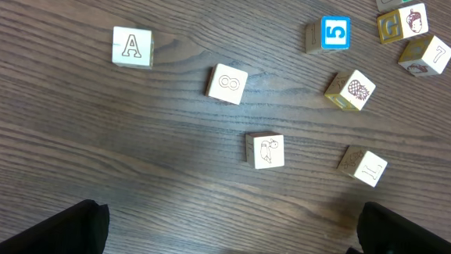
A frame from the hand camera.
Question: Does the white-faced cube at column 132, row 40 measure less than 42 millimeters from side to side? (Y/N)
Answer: Y

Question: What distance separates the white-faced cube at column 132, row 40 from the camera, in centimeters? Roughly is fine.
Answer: 21 centimeters

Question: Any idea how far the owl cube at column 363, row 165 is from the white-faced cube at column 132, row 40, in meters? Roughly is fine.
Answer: 0.25 meters

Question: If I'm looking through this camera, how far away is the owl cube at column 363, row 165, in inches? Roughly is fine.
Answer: 10 inches

